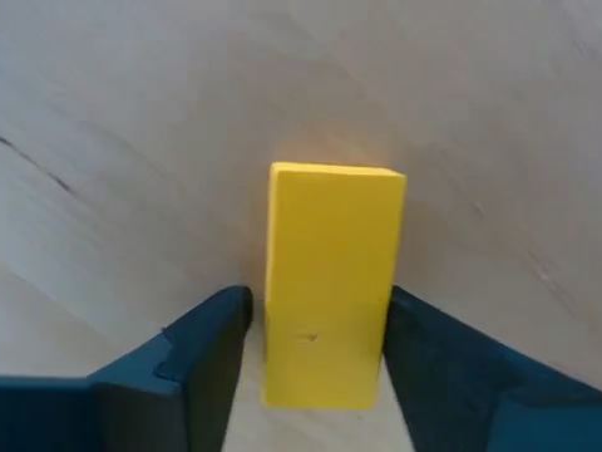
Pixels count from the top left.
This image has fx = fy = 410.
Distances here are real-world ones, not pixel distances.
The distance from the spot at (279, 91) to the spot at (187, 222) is 4.0 cm.
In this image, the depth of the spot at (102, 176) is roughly 9.8 cm.
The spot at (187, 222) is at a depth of 10.2 cm.
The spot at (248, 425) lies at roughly 11.8 cm from the camera.
